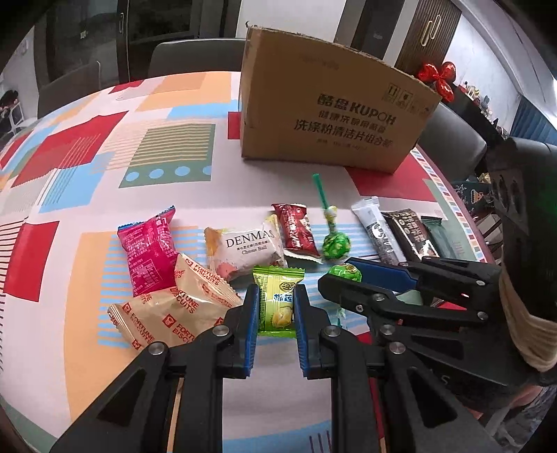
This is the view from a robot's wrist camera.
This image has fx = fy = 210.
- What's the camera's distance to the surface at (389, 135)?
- 21.7 centimetres
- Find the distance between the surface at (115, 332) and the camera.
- 11.3 centimetres
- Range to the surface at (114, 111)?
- 28.2 centimetres
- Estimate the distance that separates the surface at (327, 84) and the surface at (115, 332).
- 27.6 centimetres
